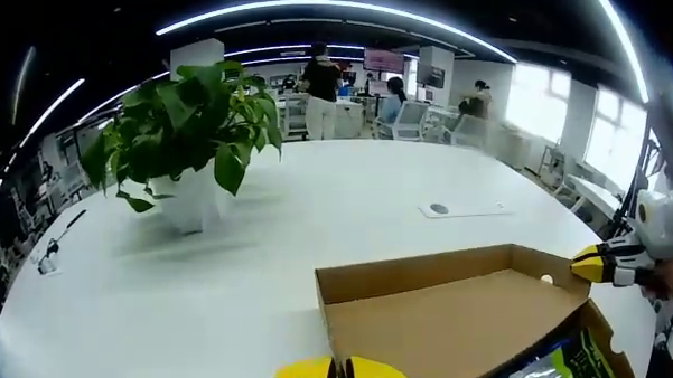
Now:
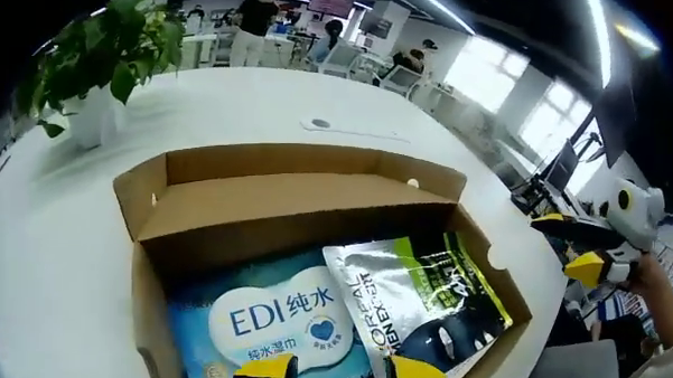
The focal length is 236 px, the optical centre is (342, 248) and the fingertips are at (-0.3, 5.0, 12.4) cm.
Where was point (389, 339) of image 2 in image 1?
out of view
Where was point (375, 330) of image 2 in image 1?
out of view
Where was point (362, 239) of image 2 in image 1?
[530, 359]
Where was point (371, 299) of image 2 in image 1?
out of view
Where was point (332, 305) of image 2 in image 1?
out of view
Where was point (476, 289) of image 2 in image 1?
[602, 375]
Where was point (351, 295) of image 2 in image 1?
out of view
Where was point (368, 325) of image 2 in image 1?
out of view
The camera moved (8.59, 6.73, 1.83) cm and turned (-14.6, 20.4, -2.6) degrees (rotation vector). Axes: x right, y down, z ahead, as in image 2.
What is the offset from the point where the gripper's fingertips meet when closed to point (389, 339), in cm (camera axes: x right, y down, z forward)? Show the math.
Same point in image 1: out of view, so can't triangulate
Estimated depth ≈ 14.2 cm
Right of the camera ≈ 3.0 cm
Down from the camera ≈ 5.9 cm
From the fingertips = (right, down, depth) - fingertips = (3.0, 5.9, 14.2) - (-0.3, 5.0, 12.4) = (3.3, 0.9, 1.8) cm
Between the fingers? no
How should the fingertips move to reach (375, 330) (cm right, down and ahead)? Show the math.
Same point in image 1: out of view, so can't triangulate
Estimated depth ≈ 14.5 cm
Right of the camera ≈ 2.1 cm
Down from the camera ≈ 5.3 cm
From the fingertips = (right, down, depth) - fingertips = (2.1, 5.3, 14.5) - (-0.3, 5.0, 12.4) = (2.4, 0.3, 2.1) cm
Between the fingers? no
